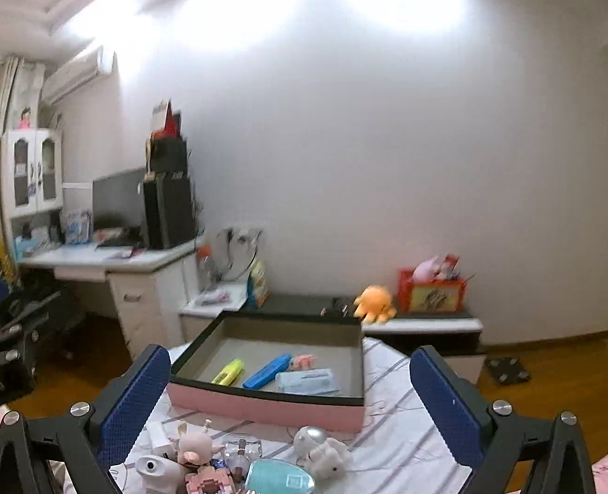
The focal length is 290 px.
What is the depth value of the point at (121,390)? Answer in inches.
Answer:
Around 2.7 in.
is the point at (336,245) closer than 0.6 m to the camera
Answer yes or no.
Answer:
No
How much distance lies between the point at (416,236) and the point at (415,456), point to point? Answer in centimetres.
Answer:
approx 132.5 cm
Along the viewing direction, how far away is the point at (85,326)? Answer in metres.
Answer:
Approximately 1.886 m.
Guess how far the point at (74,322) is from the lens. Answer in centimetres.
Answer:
Looks like 187.4 cm.
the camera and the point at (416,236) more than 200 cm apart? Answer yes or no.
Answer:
No
